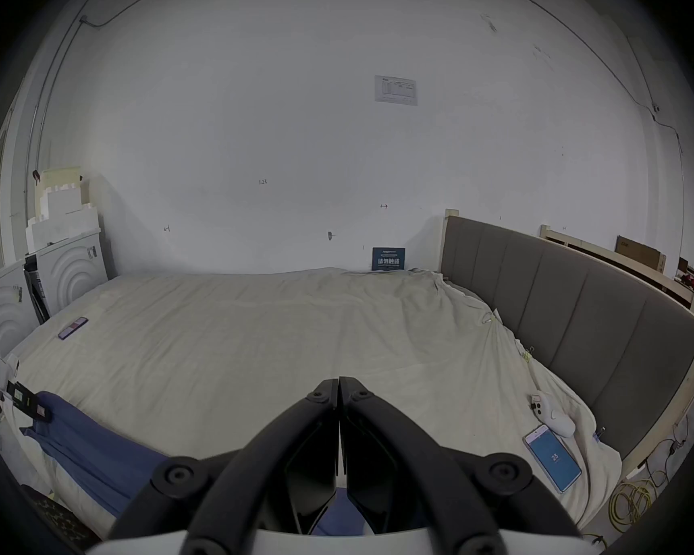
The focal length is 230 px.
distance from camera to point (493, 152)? Roughly 40.4 inches.
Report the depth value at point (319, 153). Roughly 39.8 inches.
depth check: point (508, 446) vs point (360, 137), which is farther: Point (360, 137).
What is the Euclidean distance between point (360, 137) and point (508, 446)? Roughly 49.2 inches.
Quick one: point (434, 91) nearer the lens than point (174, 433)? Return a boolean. False
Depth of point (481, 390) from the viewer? Roughly 15.5 inches.
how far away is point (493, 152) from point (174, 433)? Roughly 67.7 inches.
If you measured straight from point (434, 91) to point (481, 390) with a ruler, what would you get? Roughly 53.3 inches.
